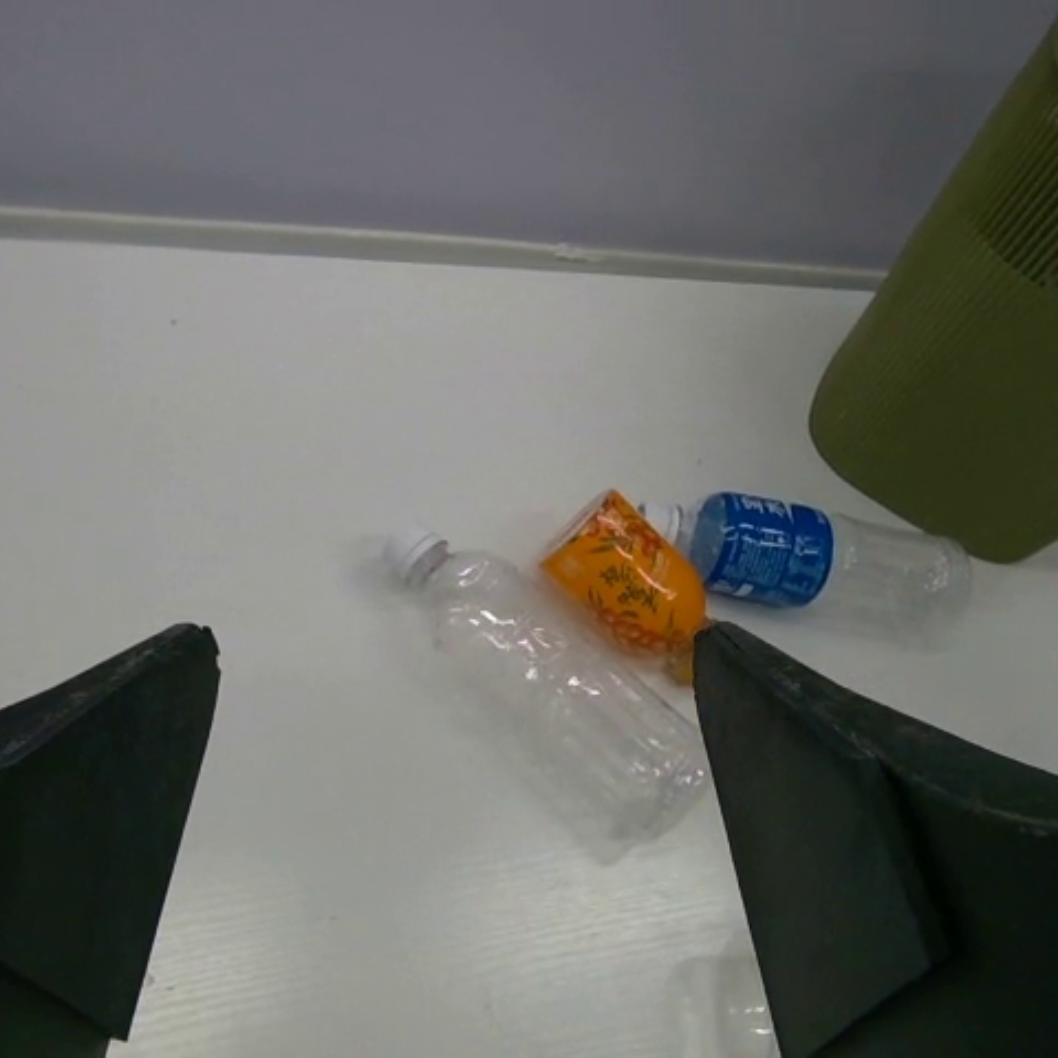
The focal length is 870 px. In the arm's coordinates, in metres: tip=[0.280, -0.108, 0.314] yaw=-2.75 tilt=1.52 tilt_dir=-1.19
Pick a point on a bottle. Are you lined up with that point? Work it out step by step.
Bottle: at (622, 761)
Spot straight below the gripper: (329, 961)
Error right in the picture ≈ 0.129 m
Error up in the picture ≈ 0.085 m
Picture right, in the arm's axes = (cos(yaw), sin(yaw)) = (cos(-2.75), sin(-2.75)) = (-0.924, -0.382)
Picture up, in the arm's axes = (-sin(yaw), cos(yaw)) = (0.382, -0.924)
Move = error right × picture right + error up × picture up = 0.129 × (-0.924, -0.382) + 0.085 × (0.382, -0.924) = (-0.087, -0.128) m
Target = tip + move = (0.280, -0.108) + (-0.087, -0.128) = (0.193, -0.236) m
Length of the move = √((-0.087)² + (-0.128)²) = 0.155 m
Lined up (within 0.02 m)? 0.155 ≥ 0.02, so no
